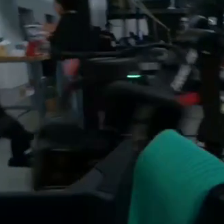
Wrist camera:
the strip at x=173, y=185 depth (inches): 3.1
